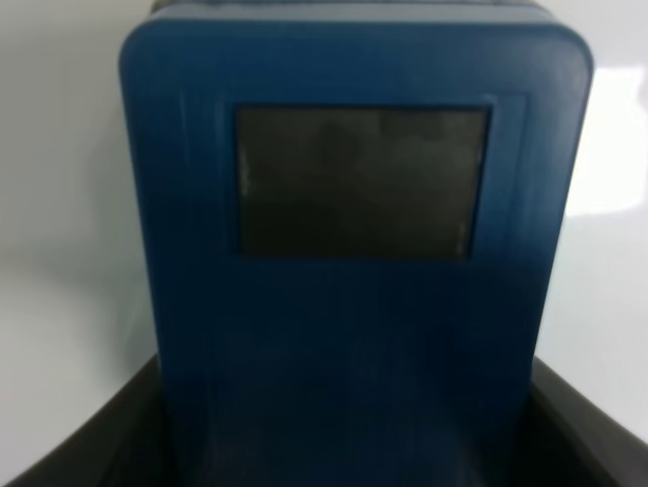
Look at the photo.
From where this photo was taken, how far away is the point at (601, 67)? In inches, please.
5.7 inches, roughly.
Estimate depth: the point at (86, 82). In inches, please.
Depth: 5.3 inches.
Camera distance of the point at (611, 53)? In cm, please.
It's about 14.2 centimeters away.
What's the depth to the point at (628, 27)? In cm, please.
The depth is 13.9 centimeters.
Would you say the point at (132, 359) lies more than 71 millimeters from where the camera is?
Yes
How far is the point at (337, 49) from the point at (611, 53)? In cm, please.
Around 9.3 centimeters.
